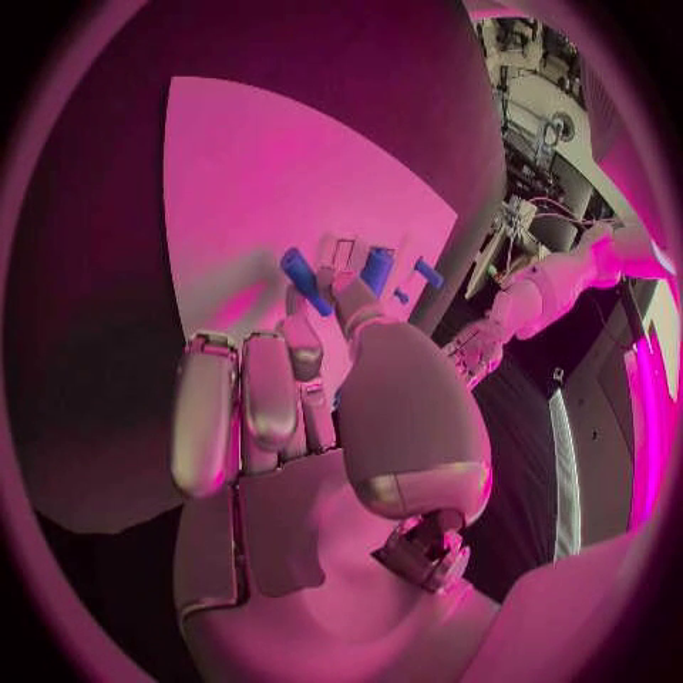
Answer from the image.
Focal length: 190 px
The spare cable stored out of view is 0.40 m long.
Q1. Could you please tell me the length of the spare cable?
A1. The spare cable is 0.40 m long.

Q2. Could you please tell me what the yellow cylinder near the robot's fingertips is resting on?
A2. The cylinder near the fingertips is actually blue, not yellow.

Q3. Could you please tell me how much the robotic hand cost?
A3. Sorry, the photo can't tell me that.

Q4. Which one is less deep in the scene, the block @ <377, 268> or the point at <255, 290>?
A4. the point at <255, 290>

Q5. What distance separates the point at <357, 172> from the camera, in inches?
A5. 5.0 in

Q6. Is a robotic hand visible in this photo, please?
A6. Yes, it is.

